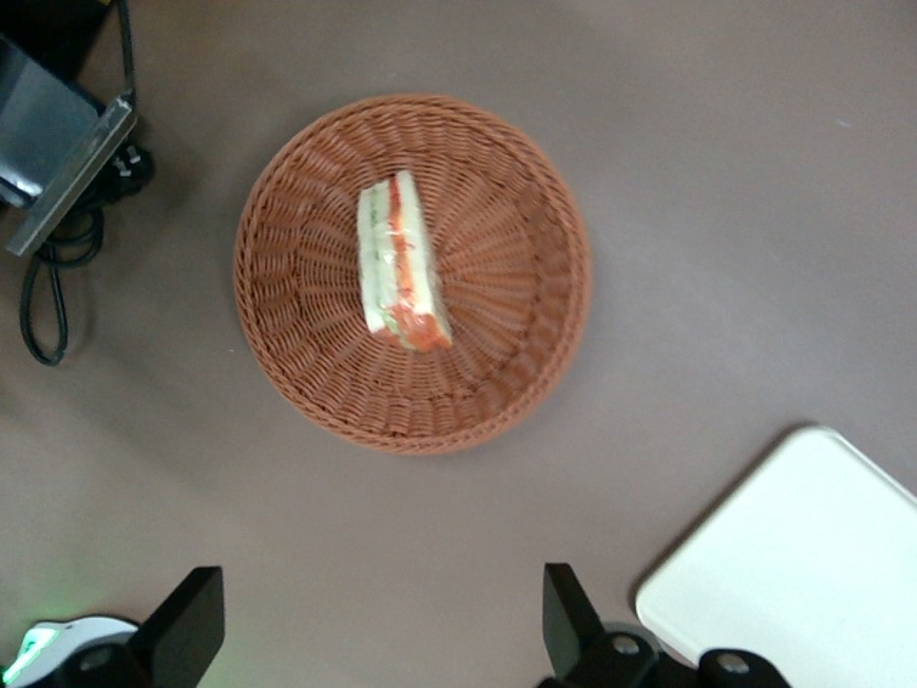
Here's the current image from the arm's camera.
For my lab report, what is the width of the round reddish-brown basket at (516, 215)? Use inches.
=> Looks like 11.5 inches.
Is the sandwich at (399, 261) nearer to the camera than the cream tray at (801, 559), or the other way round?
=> Pretty sure it's the sandwich.
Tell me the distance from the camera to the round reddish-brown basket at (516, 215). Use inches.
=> Depth: 18.9 inches.
